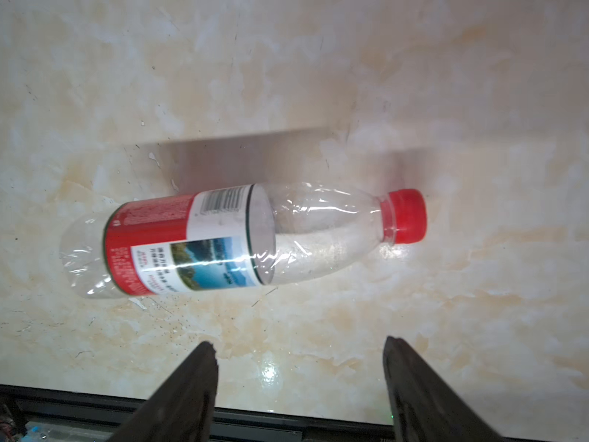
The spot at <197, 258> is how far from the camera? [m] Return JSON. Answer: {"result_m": 0.146}
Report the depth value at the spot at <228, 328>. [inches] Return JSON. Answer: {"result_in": 9.9}
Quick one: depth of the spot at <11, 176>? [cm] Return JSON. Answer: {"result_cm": 23.8}
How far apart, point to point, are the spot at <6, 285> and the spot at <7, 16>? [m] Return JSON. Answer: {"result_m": 0.261}
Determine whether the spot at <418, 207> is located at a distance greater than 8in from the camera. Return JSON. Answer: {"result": false}
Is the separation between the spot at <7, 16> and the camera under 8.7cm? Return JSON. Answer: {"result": false}
